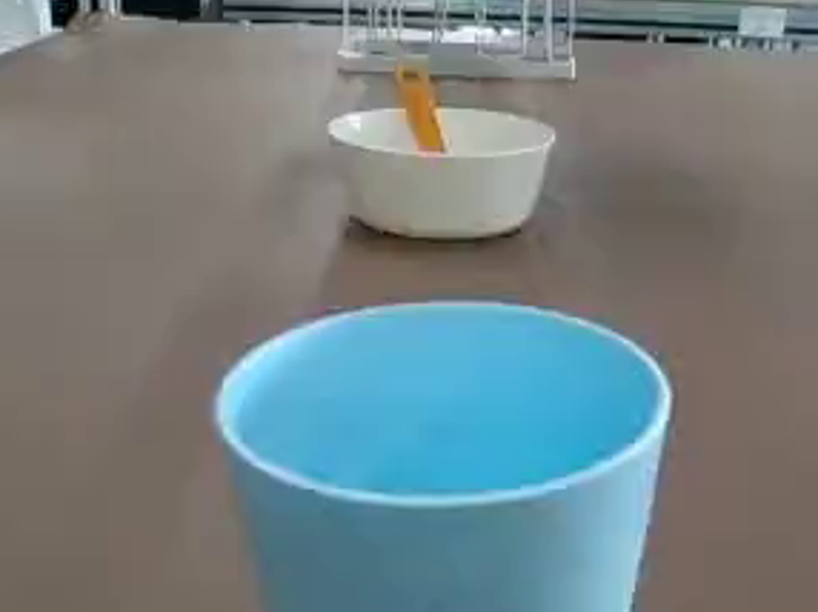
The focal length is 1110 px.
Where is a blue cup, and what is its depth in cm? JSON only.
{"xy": [447, 464], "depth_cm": 23.0}
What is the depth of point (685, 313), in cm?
47.8
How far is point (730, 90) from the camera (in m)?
1.03
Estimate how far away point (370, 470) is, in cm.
22.3
